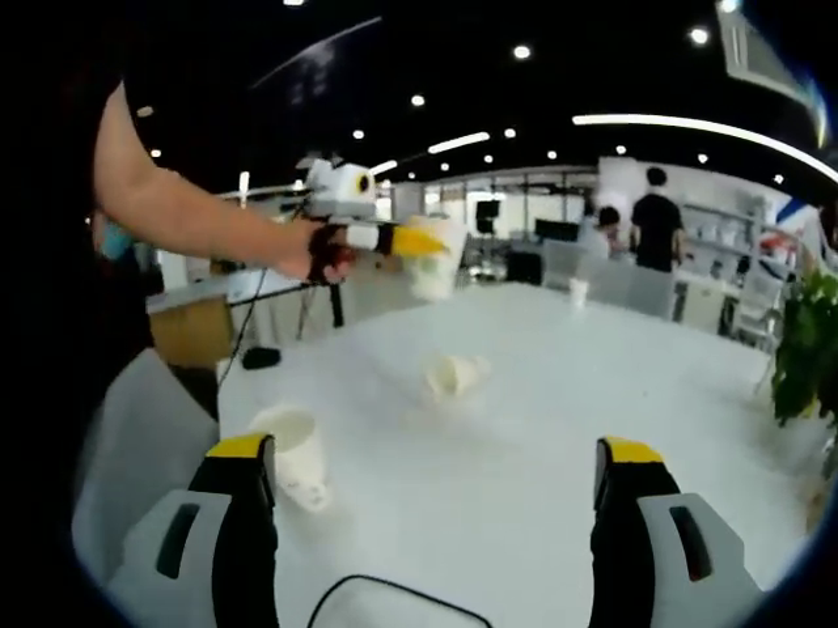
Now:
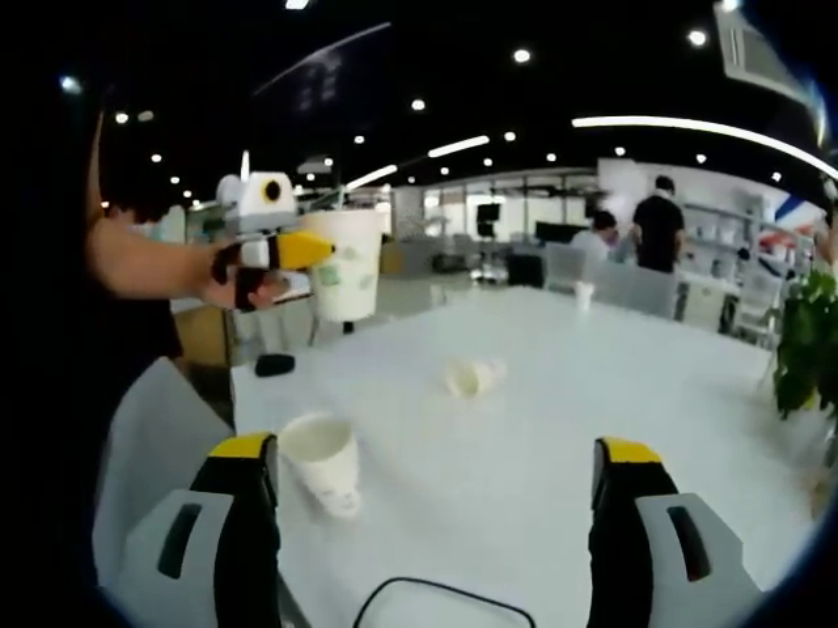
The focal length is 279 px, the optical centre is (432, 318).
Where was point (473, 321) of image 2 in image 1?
[464, 316]
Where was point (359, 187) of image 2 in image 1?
hidden
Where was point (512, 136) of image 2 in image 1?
[512, 133]
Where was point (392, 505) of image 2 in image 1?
[363, 502]
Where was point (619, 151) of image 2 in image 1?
[621, 149]
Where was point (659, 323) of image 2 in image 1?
[656, 323]
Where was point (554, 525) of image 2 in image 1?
[531, 532]
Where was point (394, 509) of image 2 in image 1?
[365, 506]
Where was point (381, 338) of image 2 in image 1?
[370, 332]
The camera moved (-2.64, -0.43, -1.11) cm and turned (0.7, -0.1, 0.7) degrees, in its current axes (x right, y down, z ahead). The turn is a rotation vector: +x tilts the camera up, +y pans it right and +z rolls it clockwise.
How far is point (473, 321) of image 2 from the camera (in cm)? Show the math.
Match in image 1: (464, 316)
Lens distortion: small
Corrected for the turn = (464, 316) rotated by (-0.7, 0.1, -0.7) degrees = (464, 319)
Disparity in x = 464 − 473 = -9 px, too small to triangulate
Depth by eye ≈ 82.5 cm
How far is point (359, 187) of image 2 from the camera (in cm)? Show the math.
Match in image 1: hidden, so can't triangulate
Depth by eye ≈ 563.5 cm
